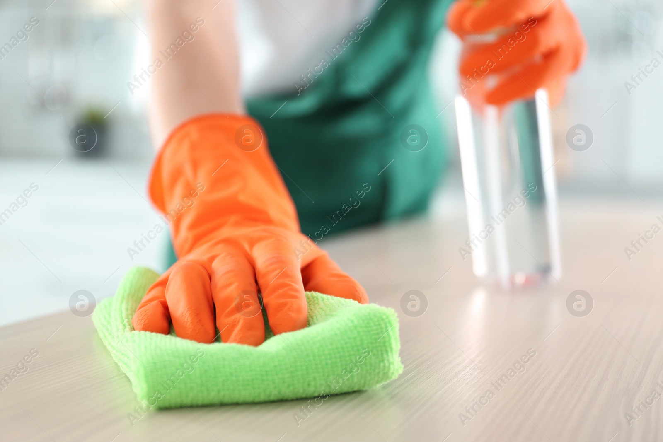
Question: Compared to 3 cm, is the transparent spray bottle wider?
Answer: yes

Question: Estimate the real-world distance between the orange rubber glove near (232, 239) and the transparent spray bottle near (509, 189). I need it in cm. No need to be exact. Answer in a sentence.
Answer: The real-world distance between the orange rubber glove near (232, 239) and the transparent spray bottle near (509, 189) is approximately 26 cm.

Question: Find the true width of the orange rubber glove near (232, 239). I need it in cm. No need to be exact. Answer in a sentence.
Answer: Edge to edge, the orange rubber glove near (232, 239) spans 13 cm.

Question: How far away from the viewer does the blurred potted plant sit in cm? No need to be exact. Answer in a sentence.
Answer: The picture puts the blurred potted plant at a depth of 255 cm.

Question: camera to the transparent spray bottle distance pls
I need it in cm. No need to be exact. Answer in a sentence.
Answer: The scene depth at the transparent spray bottle is 73 cm.

Question: The orange rubber glove near (232, 239) is how far from the camera in cm? No need to be exact. Answer in a sentence.
Answer: In camera coordinates, the orange rubber glove near (232, 239) has a depth of 61 cm.

Question: What's the span of the green microfiber cloth along its longest direction in cm? No need to be exact. Answer in a sentence.
Answer: Physically, the green microfiber cloth is about 17 cm in length.

